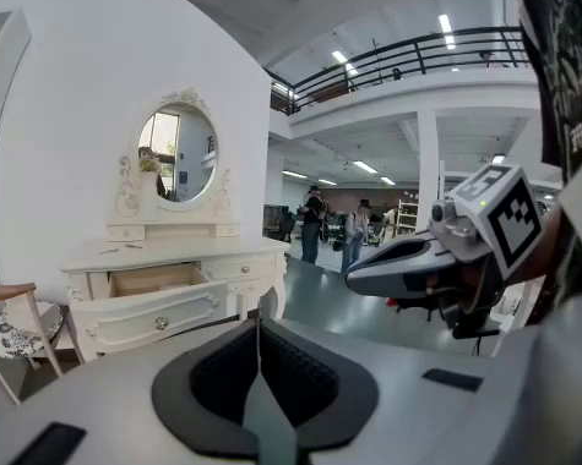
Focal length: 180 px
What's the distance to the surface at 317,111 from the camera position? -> 2.96 m
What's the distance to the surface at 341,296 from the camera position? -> 2.22 m
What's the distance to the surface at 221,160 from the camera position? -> 1.03 m
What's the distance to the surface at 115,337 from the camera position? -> 0.26 m
